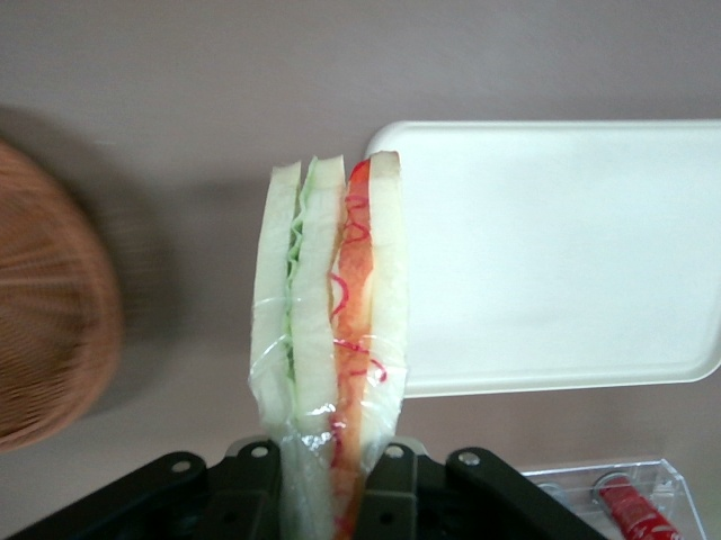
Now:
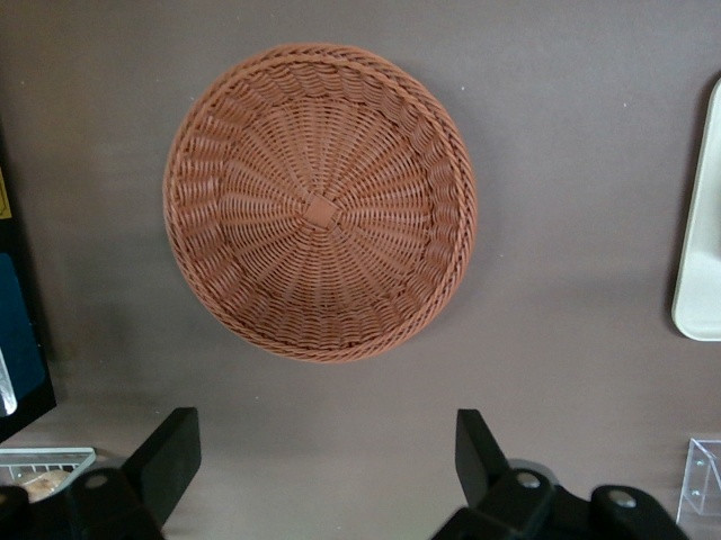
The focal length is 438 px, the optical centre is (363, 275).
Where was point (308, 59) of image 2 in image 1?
out of view
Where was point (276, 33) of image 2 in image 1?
out of view
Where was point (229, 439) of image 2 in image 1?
out of view
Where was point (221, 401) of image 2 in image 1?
out of view
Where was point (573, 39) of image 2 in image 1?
[219, 94]
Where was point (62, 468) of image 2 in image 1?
out of view
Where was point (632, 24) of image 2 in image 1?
[279, 80]
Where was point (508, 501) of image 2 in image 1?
on the gripper
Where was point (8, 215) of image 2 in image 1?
out of view
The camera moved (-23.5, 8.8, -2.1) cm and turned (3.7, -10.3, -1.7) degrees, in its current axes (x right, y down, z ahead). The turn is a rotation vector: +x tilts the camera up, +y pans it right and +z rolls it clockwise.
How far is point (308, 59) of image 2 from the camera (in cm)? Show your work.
Match in image 1: out of view, so can't triangulate
Depth by eye ~ 36.4 cm
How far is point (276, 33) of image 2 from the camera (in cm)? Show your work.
Match in image 1: out of view, so can't triangulate
Depth by eye ~ 41.2 cm
